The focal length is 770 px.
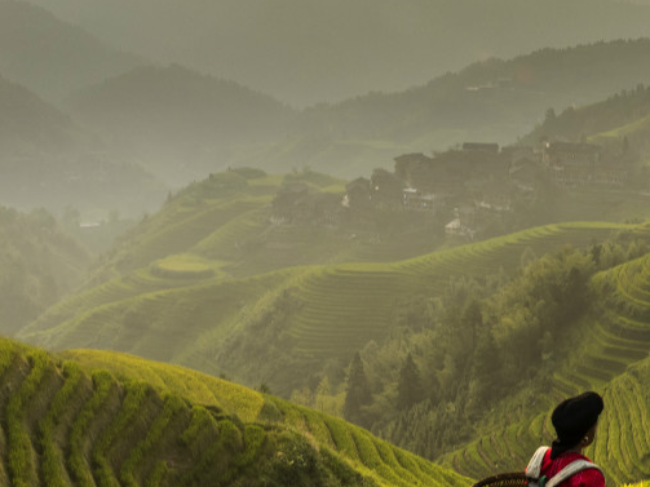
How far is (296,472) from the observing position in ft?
87.9

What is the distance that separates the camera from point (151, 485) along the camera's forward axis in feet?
83.3

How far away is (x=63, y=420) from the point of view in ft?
86.8

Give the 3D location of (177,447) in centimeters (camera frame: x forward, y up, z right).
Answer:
(2731, -708, -486)

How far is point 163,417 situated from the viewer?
2812 cm

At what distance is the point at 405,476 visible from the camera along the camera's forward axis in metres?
53.1

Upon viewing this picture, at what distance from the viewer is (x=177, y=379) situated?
52.1 metres

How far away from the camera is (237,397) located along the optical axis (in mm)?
52168

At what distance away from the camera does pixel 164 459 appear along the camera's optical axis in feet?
87.7

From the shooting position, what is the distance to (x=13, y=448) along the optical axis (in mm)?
23854
